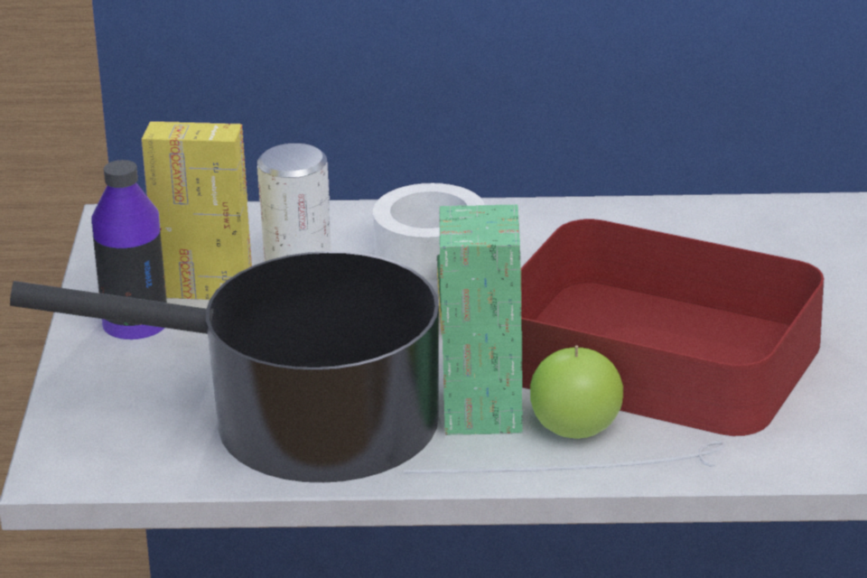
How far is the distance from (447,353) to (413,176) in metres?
0.687

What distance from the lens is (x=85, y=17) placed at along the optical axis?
16.693 feet

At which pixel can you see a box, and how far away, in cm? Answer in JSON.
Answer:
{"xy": [481, 319], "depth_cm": 217.3}

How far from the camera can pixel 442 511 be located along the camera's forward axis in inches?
84.98

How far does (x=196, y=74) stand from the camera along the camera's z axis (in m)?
2.794

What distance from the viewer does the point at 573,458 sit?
2196mm

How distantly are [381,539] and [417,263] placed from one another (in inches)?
28.44

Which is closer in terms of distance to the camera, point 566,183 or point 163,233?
point 163,233

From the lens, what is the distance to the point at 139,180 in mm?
2861

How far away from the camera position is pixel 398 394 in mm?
2157

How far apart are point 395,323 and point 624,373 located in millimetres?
213

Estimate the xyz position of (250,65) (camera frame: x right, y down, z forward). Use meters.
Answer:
(-0.199, -0.243, 2.787)

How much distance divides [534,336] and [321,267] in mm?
201

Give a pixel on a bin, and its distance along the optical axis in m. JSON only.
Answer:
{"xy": [677, 316], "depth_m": 2.390}

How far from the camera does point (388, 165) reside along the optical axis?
2.846m

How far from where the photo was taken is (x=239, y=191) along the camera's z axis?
7.837 feet

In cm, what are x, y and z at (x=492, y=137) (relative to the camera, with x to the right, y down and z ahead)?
(6.5, -16.7, 282.6)

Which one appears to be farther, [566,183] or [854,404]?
[566,183]
